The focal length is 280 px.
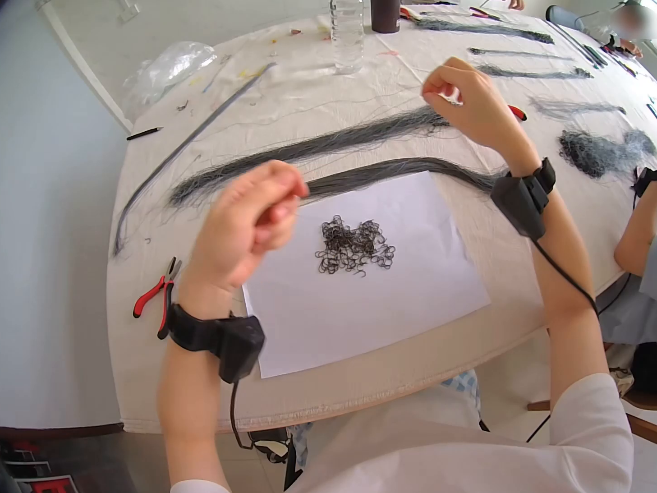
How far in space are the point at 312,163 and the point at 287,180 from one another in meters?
0.21

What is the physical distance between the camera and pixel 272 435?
0.85 meters

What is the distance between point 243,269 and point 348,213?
181 millimetres

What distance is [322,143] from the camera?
417 mm

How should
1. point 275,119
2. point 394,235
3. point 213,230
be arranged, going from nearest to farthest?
point 213,230 → point 394,235 → point 275,119

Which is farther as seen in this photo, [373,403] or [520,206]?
[373,403]

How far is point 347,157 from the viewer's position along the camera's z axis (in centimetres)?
40.7

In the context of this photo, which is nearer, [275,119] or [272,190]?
[272,190]

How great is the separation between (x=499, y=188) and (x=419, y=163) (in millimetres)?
185

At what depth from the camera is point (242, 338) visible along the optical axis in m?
0.21

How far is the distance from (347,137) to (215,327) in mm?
341

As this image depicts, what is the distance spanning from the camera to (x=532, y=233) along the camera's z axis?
0.22 meters

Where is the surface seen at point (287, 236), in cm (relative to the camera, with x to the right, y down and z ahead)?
(-3.6, -0.9, 23.9)

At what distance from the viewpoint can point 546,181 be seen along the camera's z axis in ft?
0.69

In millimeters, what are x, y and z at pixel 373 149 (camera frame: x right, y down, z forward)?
(69, -151, 407)

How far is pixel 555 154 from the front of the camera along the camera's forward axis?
363 millimetres

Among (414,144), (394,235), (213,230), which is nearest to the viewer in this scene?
(213,230)

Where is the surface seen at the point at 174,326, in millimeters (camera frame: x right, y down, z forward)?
(-137, 69, 209)

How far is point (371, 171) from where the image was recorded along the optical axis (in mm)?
390

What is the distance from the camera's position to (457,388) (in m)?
0.43

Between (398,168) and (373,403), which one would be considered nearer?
(373,403)

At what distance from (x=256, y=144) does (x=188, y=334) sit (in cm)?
33.4

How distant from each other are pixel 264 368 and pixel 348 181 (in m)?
0.28
